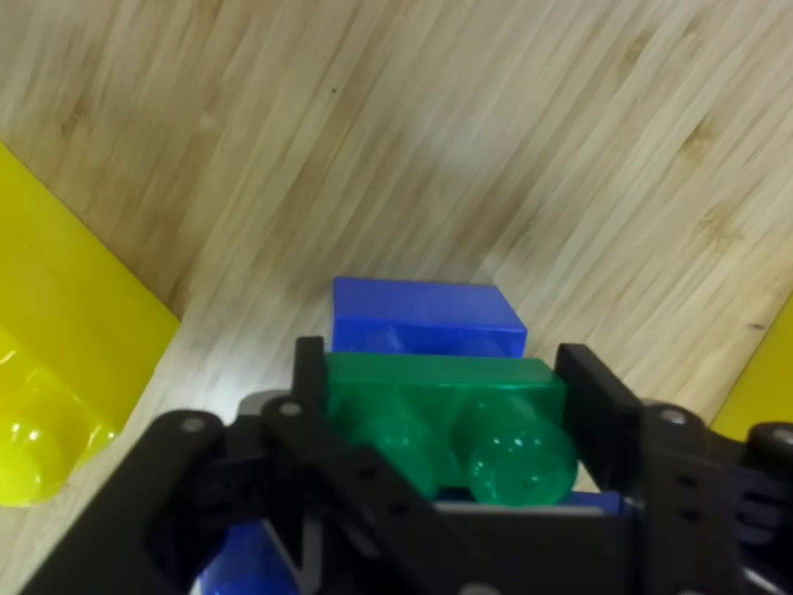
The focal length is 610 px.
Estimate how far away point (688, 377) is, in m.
0.248
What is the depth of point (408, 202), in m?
0.217
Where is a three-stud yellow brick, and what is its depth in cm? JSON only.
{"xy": [12, 331], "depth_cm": 15.5}
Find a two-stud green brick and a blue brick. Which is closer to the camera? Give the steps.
Two-stud green brick: pixel (457, 416), depth: about 14.8 cm
Blue brick: pixel (398, 316), depth: about 19.3 cm
Compare the depths: 14.8 < 19.3
Closer to the camera: two-stud green brick
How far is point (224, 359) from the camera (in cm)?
23.9
